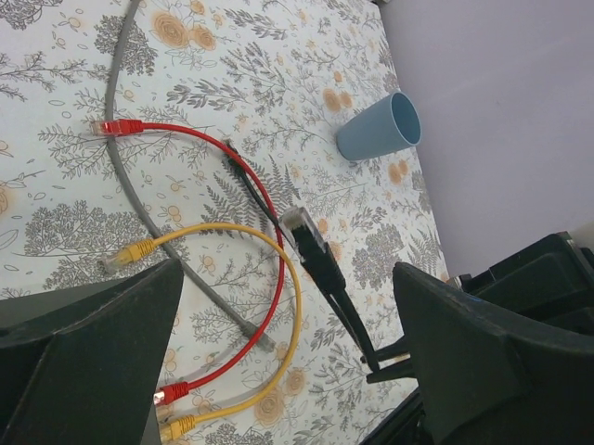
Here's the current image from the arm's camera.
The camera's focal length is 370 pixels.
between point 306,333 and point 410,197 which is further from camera point 410,197
